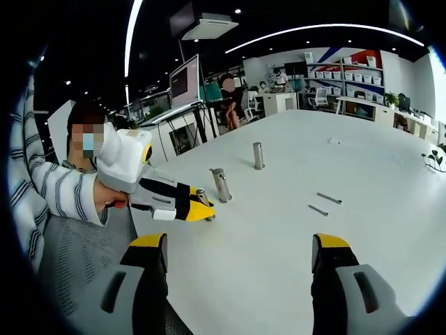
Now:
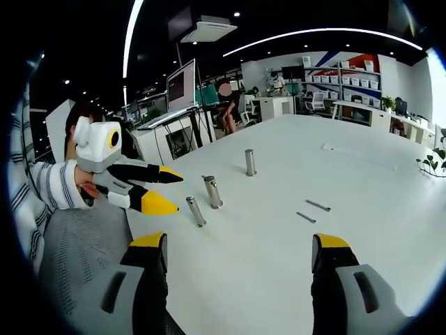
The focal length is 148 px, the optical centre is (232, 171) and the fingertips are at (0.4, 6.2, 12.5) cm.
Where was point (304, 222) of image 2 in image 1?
[315, 215]
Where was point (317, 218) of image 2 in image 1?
[329, 211]
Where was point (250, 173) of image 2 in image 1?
[258, 166]
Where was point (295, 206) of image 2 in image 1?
[304, 199]
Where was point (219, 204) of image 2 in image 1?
[228, 198]
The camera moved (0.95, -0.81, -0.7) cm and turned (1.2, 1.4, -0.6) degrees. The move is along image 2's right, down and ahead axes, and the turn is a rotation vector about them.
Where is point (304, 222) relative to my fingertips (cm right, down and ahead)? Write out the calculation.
Same point in image 1: (315, 215)
Lens distortion: too large to triangulate
Estimated depth ≈ 21.5 cm
Right of the camera ≈ 11.9 cm
Down from the camera ≈ 8.5 cm
From the fingertips = (right, down, depth) − fingertips = (11.9, 8.5, 21.5) − (0.4, 6.2, 12.5) = (11.5, 2.3, 9.0) cm
Is that point where the fingertips would close? no
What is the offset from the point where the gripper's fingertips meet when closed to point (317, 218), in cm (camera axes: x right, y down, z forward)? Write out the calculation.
Same point in image 1: (329, 211)
Lens distortion: too large to triangulate
Estimated depth ≈ 21.3 cm
Right of the camera ≈ 14.4 cm
Down from the camera ≈ 8.1 cm
From the fingertips = (right, down, depth) − fingertips = (14.4, 8.1, 21.3) − (0.4, 6.2, 12.5) = (14.0, 1.9, 8.8) cm
Is that point where the fingertips would close? no
